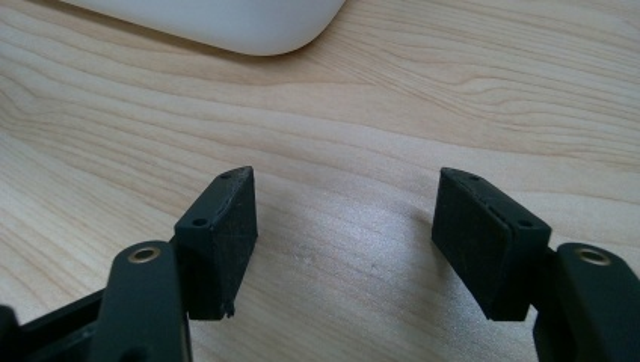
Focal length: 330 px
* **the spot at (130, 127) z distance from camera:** 12.7 centimeters
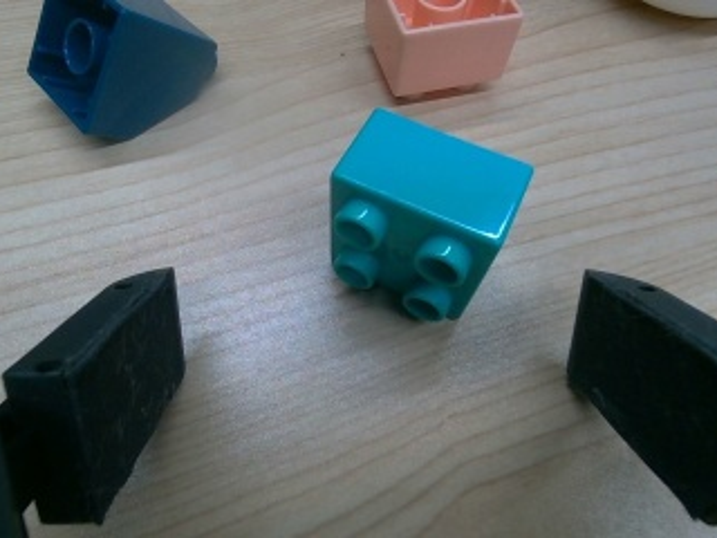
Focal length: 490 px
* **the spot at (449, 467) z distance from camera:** 9.4 centimeters
